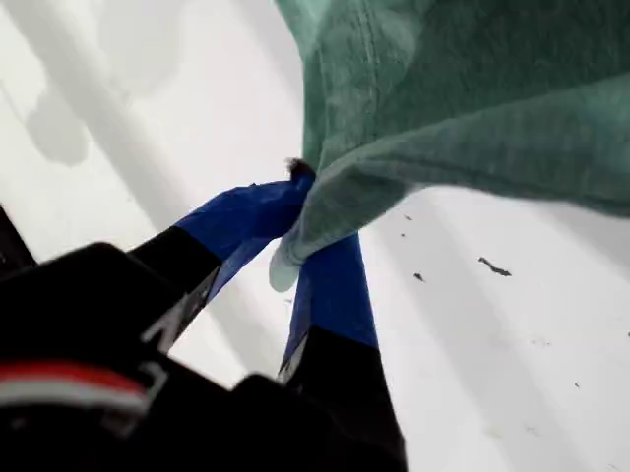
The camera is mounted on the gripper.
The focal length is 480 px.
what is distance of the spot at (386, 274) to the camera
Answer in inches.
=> roughly 9.4 inches
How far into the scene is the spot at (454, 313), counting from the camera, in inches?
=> roughly 8.8 inches
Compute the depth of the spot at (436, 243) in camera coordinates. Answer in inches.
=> roughly 8.2 inches
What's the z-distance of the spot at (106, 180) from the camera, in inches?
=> roughly 14.3 inches
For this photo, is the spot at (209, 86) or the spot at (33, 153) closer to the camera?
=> the spot at (209, 86)
